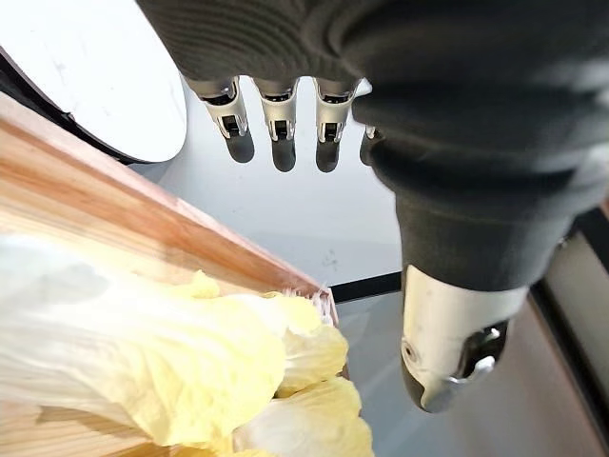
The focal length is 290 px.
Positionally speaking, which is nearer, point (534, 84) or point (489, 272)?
point (534, 84)

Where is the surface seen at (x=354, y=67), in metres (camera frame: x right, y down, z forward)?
(0.009, -0.036, 0.062)

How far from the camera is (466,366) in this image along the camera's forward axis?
8.6cm

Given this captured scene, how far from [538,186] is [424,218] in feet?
0.072

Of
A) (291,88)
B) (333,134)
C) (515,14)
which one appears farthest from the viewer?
(333,134)

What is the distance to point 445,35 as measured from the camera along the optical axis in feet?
0.150

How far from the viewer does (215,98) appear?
0.418 ft

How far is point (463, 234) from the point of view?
0.215 feet

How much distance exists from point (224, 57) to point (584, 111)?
8.2 centimetres

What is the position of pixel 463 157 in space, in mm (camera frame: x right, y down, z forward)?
(29, -15, 56)

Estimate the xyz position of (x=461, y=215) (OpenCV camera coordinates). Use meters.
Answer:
(0.032, -0.005, 0.062)

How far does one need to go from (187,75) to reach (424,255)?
9.1cm

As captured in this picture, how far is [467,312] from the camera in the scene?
76mm

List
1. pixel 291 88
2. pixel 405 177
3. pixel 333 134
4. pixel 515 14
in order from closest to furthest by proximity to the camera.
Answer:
pixel 515 14 → pixel 405 177 → pixel 291 88 → pixel 333 134

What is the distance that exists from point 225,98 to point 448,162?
0.356 feet

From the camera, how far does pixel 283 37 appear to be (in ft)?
0.225

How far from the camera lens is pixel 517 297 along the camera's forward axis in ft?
0.238

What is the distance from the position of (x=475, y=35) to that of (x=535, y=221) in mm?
37

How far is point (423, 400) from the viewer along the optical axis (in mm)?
99

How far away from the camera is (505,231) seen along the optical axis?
62 millimetres

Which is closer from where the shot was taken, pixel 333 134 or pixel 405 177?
pixel 405 177

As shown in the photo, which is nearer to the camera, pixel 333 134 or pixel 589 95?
pixel 589 95
